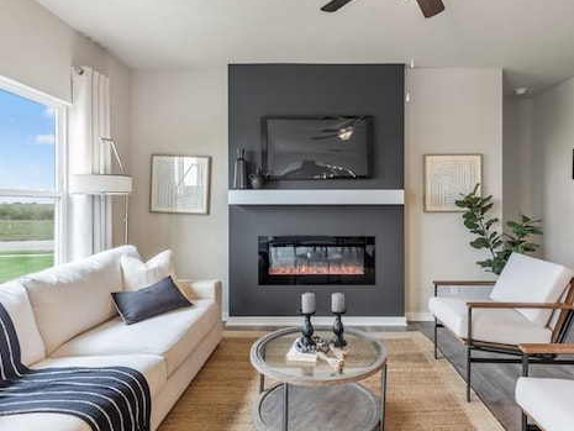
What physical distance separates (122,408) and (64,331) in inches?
33.2

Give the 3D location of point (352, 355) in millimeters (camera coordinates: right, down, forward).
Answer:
(370, 774, 1923)

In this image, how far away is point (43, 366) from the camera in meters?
1.94

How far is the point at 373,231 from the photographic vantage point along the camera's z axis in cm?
369

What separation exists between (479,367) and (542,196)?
3019mm

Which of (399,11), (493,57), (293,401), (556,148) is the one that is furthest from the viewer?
(556,148)

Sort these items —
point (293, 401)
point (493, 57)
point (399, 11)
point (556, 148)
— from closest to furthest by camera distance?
1. point (293, 401)
2. point (399, 11)
3. point (493, 57)
4. point (556, 148)

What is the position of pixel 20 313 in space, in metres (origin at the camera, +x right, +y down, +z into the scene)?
(-1.40, 0.52, 1.99)

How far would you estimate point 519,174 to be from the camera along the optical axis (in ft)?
15.4

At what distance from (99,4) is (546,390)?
146 inches

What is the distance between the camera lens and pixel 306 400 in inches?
83.6

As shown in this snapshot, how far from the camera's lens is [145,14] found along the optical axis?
2.85 m

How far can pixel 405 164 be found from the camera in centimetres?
377

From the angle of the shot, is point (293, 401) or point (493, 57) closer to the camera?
point (293, 401)

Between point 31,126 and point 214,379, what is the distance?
248cm

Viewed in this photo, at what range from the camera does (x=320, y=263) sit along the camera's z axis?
12.3 feet

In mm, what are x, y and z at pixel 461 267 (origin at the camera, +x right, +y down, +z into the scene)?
(1958, 581, 3759)

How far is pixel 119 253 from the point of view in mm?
2967

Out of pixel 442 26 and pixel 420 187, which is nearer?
pixel 442 26

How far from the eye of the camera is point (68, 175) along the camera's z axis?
3.28 meters

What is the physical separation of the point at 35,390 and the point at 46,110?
2.41m

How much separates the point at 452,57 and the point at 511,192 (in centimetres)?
236

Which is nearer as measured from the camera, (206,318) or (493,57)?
(206,318)
